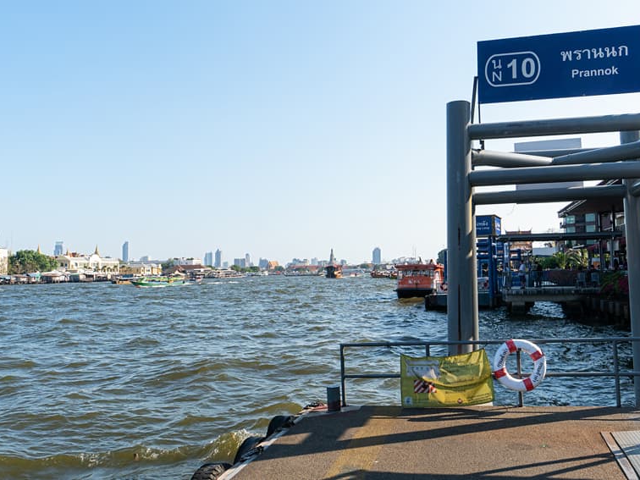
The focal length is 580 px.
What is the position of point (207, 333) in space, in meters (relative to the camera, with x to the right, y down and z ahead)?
(-5.58, 4.65, 29.20)

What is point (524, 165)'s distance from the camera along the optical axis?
28.1 feet

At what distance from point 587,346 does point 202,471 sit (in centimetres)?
2038

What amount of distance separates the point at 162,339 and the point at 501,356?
21.2 metres

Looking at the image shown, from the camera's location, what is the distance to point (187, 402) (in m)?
14.4

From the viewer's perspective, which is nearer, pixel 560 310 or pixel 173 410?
pixel 173 410

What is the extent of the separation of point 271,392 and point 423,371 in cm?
794

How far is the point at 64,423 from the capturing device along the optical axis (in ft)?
42.1

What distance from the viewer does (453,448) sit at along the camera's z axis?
6080 millimetres

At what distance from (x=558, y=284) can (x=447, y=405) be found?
3935 cm

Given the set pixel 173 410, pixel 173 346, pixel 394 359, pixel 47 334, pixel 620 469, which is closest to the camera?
pixel 620 469

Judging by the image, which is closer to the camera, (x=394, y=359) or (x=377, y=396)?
(x=377, y=396)

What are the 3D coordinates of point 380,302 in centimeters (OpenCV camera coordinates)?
(613, 633, 5822)

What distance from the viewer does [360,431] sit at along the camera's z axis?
270 inches

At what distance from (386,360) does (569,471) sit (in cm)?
1445

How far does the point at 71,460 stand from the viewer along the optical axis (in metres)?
10.6

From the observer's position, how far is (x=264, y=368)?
18.7 metres

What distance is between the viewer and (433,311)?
149ft

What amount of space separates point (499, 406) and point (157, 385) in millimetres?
11324

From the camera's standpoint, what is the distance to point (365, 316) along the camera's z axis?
1632 inches

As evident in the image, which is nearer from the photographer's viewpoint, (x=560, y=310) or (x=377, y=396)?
(x=377, y=396)

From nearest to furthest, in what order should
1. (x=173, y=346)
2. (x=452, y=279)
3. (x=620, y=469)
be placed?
(x=620, y=469) < (x=452, y=279) < (x=173, y=346)

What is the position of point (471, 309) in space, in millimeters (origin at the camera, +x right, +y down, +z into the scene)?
(2166, 995, 8209)
